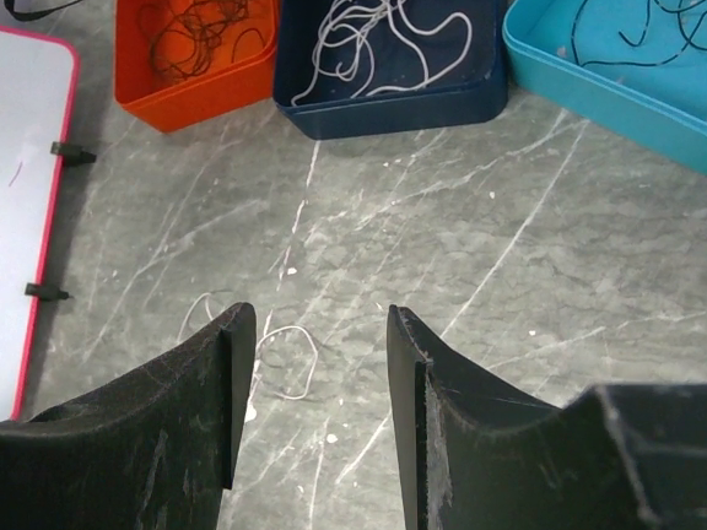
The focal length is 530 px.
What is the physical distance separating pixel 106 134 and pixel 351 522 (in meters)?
0.48

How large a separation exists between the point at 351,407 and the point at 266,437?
0.258 ft

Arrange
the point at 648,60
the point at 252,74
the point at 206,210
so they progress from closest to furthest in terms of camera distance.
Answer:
the point at 648,60 → the point at 252,74 → the point at 206,210

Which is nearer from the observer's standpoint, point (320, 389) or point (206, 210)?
point (320, 389)

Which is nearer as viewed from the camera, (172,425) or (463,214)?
(172,425)

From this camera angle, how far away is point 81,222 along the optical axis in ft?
1.88

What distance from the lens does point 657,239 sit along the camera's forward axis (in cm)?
36.3

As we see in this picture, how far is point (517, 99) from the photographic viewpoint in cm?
41.9

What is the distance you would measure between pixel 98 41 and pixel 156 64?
119 millimetres

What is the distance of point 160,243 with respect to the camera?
52.4 centimetres

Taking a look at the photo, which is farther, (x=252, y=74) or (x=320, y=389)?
(x=252, y=74)

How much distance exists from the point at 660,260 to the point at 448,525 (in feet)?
1.15

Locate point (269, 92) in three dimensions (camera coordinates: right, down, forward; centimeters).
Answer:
(-8.0, -16.5, 50.2)

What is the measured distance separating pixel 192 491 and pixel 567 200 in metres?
0.36

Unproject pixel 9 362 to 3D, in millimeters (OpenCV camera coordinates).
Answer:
(-348, 98, 528)

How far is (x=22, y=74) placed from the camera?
1.793 ft

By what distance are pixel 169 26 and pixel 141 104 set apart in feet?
0.45

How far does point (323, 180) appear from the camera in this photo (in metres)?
0.47

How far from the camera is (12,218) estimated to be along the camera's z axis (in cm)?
53.6

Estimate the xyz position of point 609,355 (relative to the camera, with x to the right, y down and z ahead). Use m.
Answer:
(0.170, 0.060, 0.359)

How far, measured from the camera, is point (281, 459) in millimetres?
430

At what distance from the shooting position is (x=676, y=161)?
1.205ft

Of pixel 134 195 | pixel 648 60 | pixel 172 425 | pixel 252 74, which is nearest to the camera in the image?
pixel 172 425
